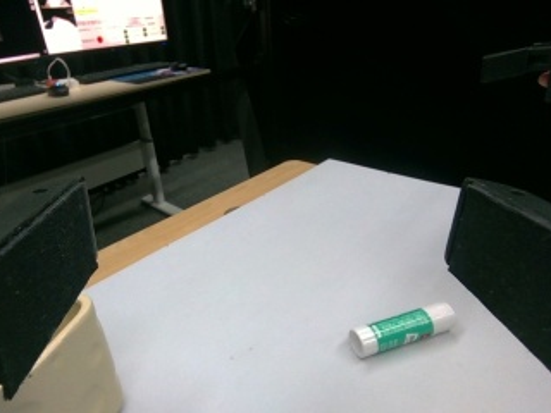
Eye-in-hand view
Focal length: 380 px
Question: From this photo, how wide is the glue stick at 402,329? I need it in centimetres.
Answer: 2.6

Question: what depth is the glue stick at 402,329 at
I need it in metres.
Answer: 0.327

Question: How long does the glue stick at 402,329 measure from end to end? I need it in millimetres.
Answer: 99

